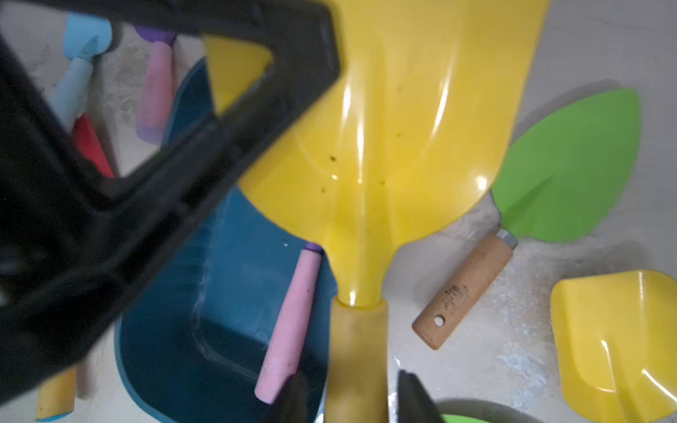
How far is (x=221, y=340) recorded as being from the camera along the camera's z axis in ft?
0.862

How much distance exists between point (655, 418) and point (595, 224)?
0.115 m

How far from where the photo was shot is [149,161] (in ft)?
0.204

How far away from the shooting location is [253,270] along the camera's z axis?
0.265 m

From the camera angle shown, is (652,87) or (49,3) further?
(652,87)

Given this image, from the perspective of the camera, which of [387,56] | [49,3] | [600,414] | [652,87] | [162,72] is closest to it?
[49,3]

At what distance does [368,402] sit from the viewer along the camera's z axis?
0.252 feet

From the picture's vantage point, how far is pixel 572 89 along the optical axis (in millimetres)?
214

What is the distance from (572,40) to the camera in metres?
0.219

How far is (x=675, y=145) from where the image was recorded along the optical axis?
192 mm

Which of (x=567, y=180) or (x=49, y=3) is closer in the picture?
(x=49, y=3)

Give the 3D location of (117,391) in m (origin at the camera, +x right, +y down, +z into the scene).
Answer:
(-0.217, 0.166, 0.294)

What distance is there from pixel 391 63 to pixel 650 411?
0.825ft

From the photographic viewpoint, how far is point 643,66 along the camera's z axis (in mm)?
204

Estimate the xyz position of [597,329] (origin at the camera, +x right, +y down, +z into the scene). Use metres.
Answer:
(0.160, 0.068, 0.175)

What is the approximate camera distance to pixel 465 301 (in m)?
0.188

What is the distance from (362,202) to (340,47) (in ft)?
0.120

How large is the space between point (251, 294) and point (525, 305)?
8.52 inches

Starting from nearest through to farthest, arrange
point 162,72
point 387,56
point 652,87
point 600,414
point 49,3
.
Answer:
point 49,3 → point 387,56 → point 600,414 → point 652,87 → point 162,72

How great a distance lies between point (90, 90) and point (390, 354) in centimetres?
41.9

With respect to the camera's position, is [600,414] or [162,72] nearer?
[600,414]

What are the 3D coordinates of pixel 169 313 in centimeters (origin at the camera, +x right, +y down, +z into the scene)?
(-13.8, 7.9, 24.6)
